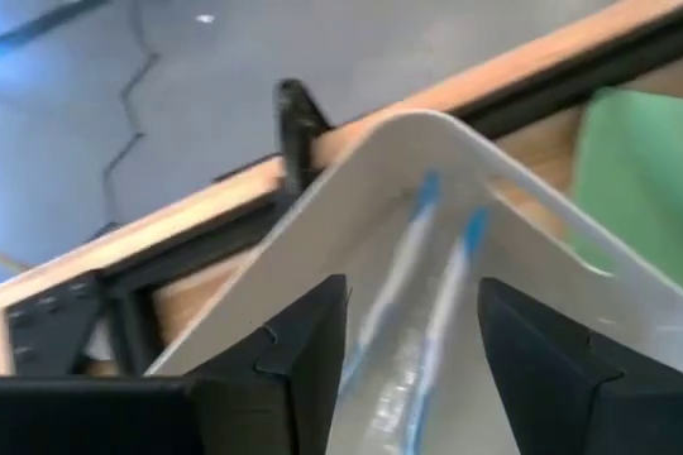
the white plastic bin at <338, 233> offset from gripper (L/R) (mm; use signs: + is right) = -25
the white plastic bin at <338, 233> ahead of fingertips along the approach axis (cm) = 5.9
